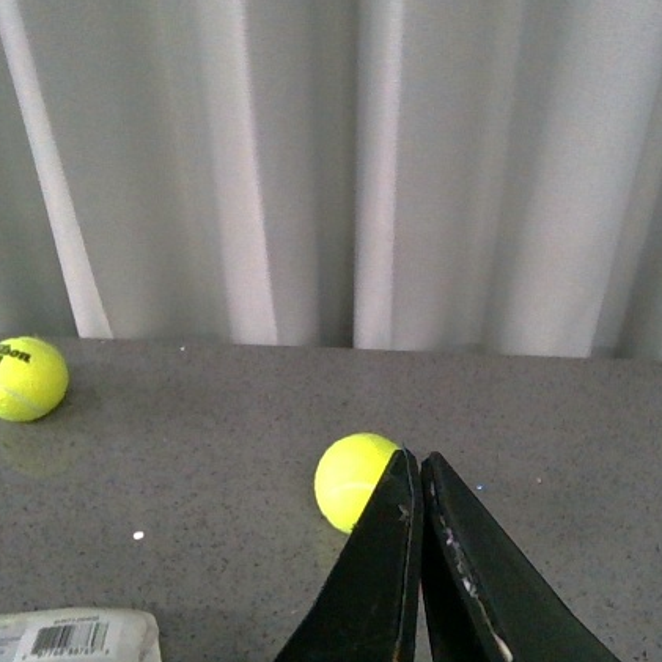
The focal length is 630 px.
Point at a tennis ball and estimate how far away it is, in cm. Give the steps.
Pixel: (22, 375)
Edges: (21, 337), (21, 420)
Size in the image = 420 - 337 = 83 px
Actual size ≈ 6.8 cm
Distance = focal length × actual size / size in the image = 630 × 6.8 / 83 = 51.6 cm
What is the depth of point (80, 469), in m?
0.484
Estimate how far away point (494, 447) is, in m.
0.513
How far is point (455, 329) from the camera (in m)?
0.649
